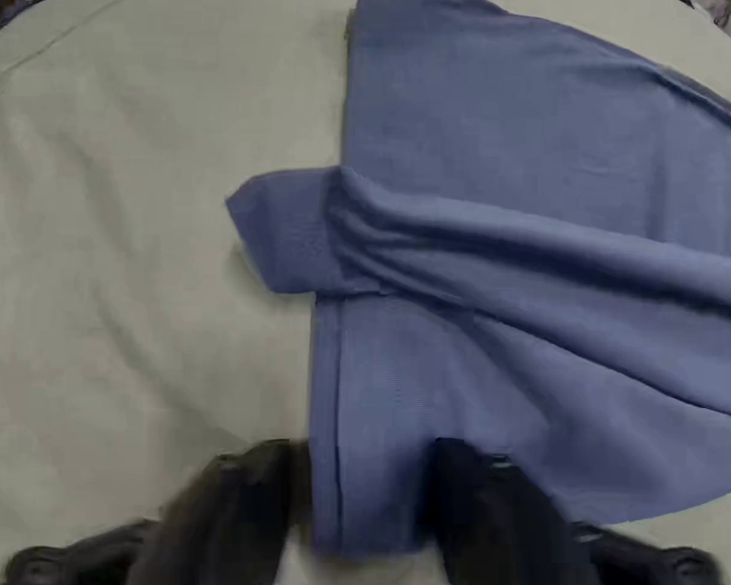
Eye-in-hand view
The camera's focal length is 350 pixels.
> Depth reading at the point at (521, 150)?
15.0 centimetres
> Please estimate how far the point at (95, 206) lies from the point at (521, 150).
20.3 centimetres
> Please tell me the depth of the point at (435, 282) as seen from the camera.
15.1 centimetres
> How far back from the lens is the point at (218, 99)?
14.5 centimetres
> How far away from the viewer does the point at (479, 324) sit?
15.3 centimetres
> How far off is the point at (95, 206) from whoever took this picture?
12.2 centimetres
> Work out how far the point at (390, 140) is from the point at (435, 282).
6.6 centimetres
